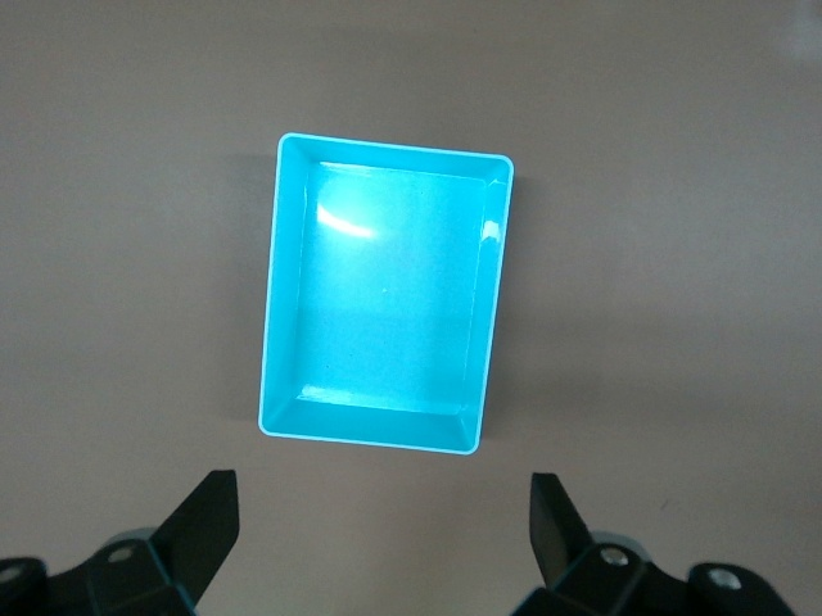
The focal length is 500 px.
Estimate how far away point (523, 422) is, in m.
0.65
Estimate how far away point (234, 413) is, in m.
0.64
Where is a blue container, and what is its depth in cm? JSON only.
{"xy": [389, 231], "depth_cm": 61.3}
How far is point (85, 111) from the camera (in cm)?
58.9
